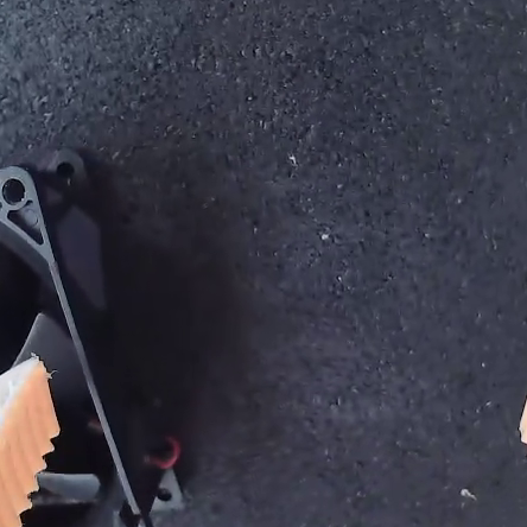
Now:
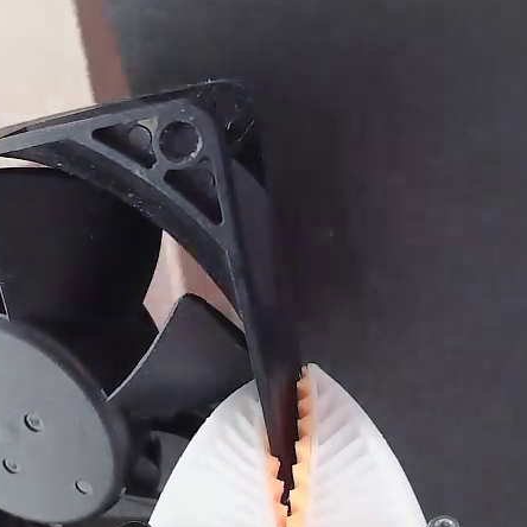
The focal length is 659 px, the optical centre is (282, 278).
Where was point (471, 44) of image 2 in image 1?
out of view
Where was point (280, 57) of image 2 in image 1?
out of view
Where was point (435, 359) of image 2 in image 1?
out of view
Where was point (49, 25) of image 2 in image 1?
out of view
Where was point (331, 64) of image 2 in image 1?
out of view
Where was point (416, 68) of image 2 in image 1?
out of view
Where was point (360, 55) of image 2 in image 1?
out of view
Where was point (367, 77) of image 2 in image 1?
out of view
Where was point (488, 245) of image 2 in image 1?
out of view
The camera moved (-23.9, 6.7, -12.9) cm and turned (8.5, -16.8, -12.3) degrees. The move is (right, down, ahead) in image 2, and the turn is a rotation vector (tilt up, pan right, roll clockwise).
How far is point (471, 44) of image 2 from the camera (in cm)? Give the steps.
Match in image 1: out of view, so can't triangulate
Depth by eye ≈ 32.5 cm
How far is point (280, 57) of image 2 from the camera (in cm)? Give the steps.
Match in image 1: out of view, so can't triangulate
Depth by eye ≈ 36.3 cm
